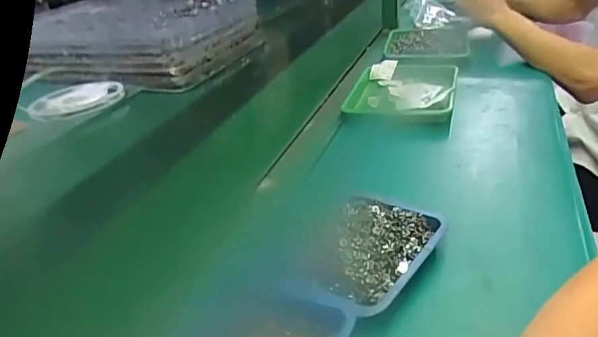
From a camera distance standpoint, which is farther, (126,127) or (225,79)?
(225,79)

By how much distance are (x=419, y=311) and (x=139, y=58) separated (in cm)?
77.5

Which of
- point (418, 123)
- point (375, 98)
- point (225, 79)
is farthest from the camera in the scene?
point (225, 79)

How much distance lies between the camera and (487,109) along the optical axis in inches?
28.34

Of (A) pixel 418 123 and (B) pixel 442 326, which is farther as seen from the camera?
(A) pixel 418 123

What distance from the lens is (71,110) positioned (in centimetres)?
87.7

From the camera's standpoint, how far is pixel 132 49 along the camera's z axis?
0.97 m

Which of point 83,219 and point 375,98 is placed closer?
point 83,219

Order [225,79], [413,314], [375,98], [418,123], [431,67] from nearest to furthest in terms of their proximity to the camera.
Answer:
[413,314] < [418,123] < [375,98] < [431,67] < [225,79]

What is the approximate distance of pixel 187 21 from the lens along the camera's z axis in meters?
1.01

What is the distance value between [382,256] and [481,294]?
4.21 inches

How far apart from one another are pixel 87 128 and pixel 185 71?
221mm

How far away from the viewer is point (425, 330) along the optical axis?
0.42 m

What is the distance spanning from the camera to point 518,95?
0.75 metres

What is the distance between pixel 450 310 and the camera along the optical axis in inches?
16.76

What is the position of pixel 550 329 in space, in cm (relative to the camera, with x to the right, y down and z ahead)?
(14.8, 9.5, 27.9)

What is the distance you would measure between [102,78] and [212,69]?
23.0 cm

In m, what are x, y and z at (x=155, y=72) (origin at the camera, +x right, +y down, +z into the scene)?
(-0.290, -0.195, 0.960)

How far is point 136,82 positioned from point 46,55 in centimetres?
22.0

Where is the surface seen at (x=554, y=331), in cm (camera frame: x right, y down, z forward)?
(15.0, 9.6, 27.7)

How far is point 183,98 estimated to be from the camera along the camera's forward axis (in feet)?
3.12

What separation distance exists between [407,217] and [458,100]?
14.94 inches

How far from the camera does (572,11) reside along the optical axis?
121.0 centimetres
